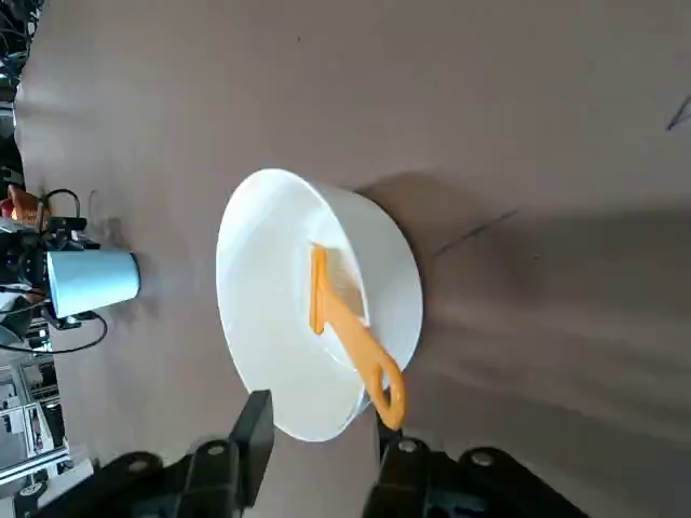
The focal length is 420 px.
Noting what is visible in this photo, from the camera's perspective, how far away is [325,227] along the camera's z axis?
211 millimetres

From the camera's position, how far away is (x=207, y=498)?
3.20 inches

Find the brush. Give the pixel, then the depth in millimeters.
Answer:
(348, 323), 153 millimeters

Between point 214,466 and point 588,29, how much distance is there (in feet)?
0.515

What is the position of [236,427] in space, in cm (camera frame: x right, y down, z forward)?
(-3.2, 4.9, 12.2)

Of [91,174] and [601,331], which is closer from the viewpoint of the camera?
[601,331]

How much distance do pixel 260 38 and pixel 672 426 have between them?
264mm

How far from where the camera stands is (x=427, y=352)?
0.596 ft

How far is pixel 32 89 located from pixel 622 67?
1228 mm

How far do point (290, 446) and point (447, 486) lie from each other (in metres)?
0.204

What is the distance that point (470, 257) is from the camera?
0.524 ft

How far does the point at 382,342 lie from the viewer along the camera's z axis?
152 millimetres

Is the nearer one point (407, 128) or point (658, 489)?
point (658, 489)

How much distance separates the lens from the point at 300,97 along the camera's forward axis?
0.742 ft

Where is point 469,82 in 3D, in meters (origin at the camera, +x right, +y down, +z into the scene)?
(0.045, -0.065, 0.151)

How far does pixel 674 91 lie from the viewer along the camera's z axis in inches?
4.27

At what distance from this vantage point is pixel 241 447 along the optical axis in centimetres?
11.3
